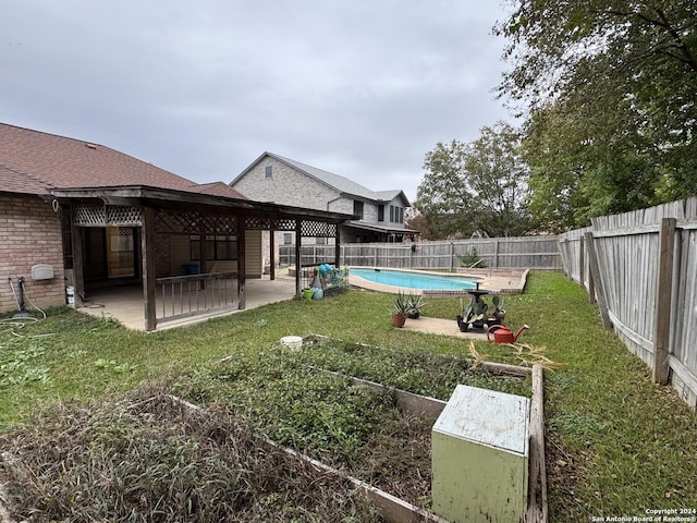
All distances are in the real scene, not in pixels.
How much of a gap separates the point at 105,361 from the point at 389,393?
391 cm

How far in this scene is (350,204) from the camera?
24.2 metres

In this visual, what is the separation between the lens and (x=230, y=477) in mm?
2084

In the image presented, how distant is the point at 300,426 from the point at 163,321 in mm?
5072

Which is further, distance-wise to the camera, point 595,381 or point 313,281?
point 313,281

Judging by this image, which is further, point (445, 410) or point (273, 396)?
point (273, 396)

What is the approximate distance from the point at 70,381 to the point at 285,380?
270cm

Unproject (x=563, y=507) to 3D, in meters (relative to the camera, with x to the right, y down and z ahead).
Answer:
(1.29, 1.47, 2.03)

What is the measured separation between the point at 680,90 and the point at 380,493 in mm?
9258

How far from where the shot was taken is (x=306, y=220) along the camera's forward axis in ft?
34.0

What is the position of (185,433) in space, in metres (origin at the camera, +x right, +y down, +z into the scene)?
(-1.18, 1.25, 2.47)

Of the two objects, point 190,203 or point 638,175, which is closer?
point 190,203

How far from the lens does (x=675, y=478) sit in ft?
7.20

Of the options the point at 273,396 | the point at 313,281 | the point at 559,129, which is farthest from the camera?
the point at 313,281

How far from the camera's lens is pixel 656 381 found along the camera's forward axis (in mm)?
3533

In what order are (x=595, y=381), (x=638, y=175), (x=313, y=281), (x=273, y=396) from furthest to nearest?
(x=638, y=175) > (x=313, y=281) > (x=595, y=381) > (x=273, y=396)

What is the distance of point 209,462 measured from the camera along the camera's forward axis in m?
2.12

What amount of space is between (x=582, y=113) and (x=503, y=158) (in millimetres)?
23413

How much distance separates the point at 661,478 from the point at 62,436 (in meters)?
4.02

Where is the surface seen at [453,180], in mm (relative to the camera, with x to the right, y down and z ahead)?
(9074, -7005, 29375)

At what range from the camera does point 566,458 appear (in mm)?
2480

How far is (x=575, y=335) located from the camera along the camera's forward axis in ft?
18.1

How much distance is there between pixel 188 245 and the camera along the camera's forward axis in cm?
1280
